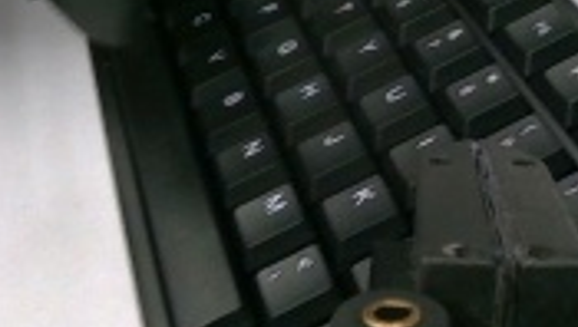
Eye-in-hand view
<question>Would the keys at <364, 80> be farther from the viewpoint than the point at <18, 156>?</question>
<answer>no</answer>
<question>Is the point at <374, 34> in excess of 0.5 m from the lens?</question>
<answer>no</answer>
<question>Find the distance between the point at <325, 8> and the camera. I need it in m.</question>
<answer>0.204</answer>
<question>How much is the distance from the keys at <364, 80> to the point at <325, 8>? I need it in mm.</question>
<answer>33</answer>
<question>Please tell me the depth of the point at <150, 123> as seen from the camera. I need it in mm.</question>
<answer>202</answer>
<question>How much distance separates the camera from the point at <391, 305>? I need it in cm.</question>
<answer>6.5</answer>
